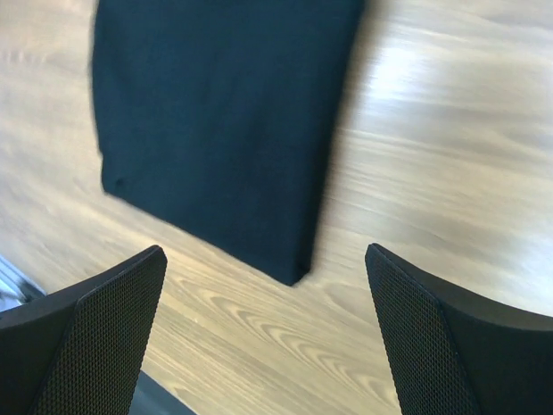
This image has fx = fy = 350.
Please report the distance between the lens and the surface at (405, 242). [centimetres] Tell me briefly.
From the viewpoint of this photo, the surface at (405, 242) is 23.9 centimeters away.
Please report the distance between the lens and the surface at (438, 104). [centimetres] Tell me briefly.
From the viewpoint of this photo, the surface at (438, 104) is 20.7 centimeters away.
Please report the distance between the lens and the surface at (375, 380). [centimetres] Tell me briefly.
From the viewpoint of this photo, the surface at (375, 380) is 27.9 centimeters away.
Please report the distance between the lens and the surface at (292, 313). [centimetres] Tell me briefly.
From the viewpoint of this photo, the surface at (292, 313) is 30.9 centimeters away.
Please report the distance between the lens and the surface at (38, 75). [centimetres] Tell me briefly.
From the viewpoint of this photo, the surface at (38, 75) is 44.2 centimeters away.
